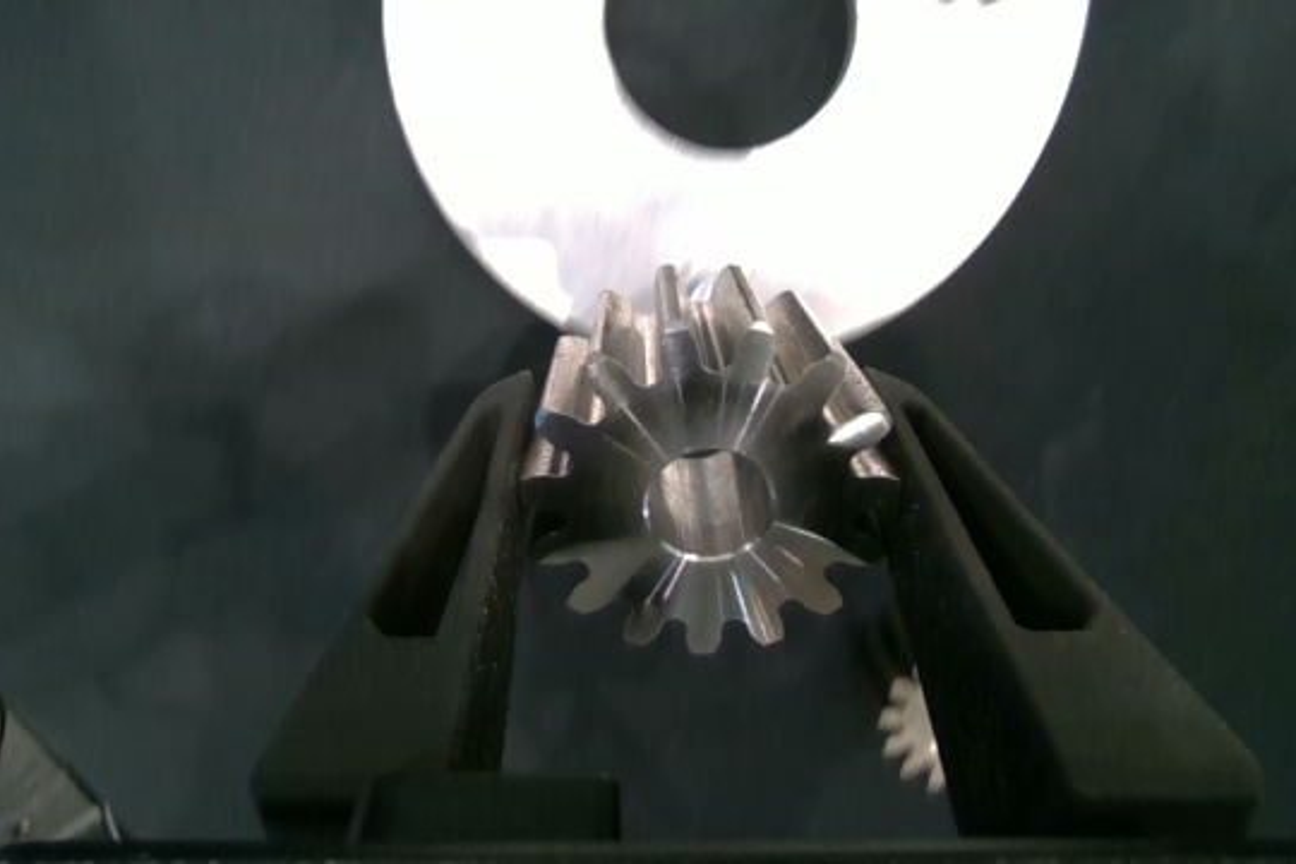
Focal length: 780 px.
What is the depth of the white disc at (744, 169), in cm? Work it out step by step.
Real size ≈ 12.7 cm
Edge pixels: (421, 169), (1030, 169)
Size in the image = 1030 - 421 = 609 px
Depth = focal length · real size / size in the image = 780 · 12.7 / 609 = 16.3 cm
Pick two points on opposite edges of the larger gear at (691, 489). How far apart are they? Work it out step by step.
Real size ≈ 5.6 cm
Edge pixels: (626, 639), (776, 298)
Size in the image = √((776 - 626)² + (639 - 298)²) = 373 px
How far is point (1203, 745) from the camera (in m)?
0.065
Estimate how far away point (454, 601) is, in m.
0.080
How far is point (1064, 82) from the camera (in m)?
0.155
